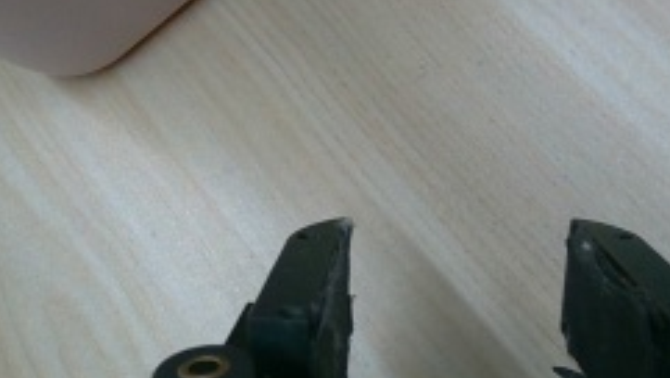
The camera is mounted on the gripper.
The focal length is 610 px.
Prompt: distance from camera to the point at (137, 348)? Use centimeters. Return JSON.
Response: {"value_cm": 13.7}

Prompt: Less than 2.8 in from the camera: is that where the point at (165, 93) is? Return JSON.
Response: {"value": false}

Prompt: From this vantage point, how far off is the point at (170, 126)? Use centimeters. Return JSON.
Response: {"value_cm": 15.2}

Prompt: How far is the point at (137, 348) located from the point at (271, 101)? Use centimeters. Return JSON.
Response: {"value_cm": 6.4}

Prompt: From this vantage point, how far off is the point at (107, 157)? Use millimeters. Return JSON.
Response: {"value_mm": 154}

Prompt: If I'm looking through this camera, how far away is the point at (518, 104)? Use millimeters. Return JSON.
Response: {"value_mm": 132}

